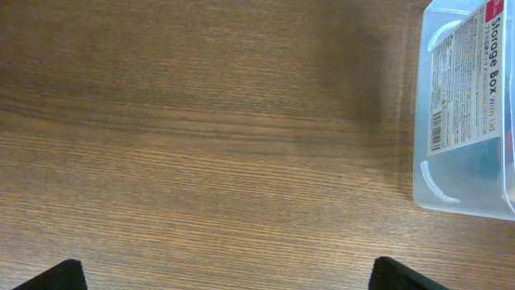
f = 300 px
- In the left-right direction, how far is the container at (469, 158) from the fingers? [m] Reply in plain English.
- Laterally, the container at (469, 158) lies away from the gripper tips by 0.13 m to the right.
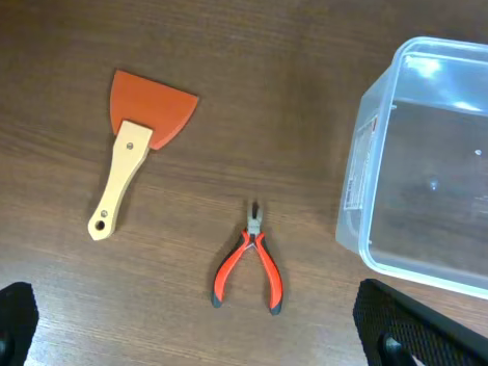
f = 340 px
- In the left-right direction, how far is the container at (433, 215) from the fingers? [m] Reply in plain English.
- Laterally, the container at (433, 215) lies away from the gripper tips by 0.24 m to the right.
